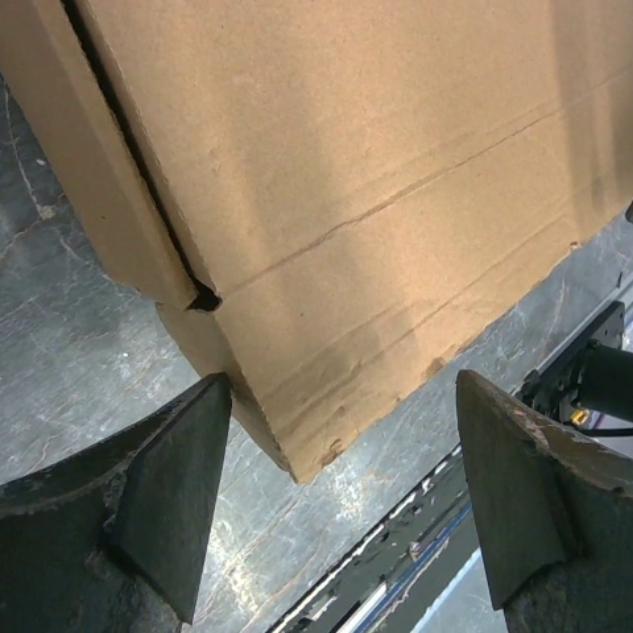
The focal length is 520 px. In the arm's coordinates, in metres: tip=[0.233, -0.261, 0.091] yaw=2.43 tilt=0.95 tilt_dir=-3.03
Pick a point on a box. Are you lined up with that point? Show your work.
Box: pixel (334, 183)
Going straight down, the gripper lands at: (336, 382)
Offset right in the image: about 0.001 m
Offset up in the image: about 0.056 m
Image right, in the arm's axes = (cos(yaw), sin(yaw)) = (cos(2.43), sin(2.43)) = (-0.757, 0.653)
Image up, in the arm's axes = (-sin(yaw), cos(yaw)) = (-0.653, -0.757)
Move = offset right * image right + offset up * image up = 0.001 * (-0.757, 0.653) + 0.056 * (-0.653, -0.757) = (-0.037, -0.042) m
Goal = tip + move = (0.233, -0.261) + (-0.037, -0.042) = (0.196, -0.303) m
Length of the move = sqrt((-0.037)^2 + (-0.042)^2) = 0.056 m
Lined up (within 0.02 m)? 0.056 >= 0.02, so no
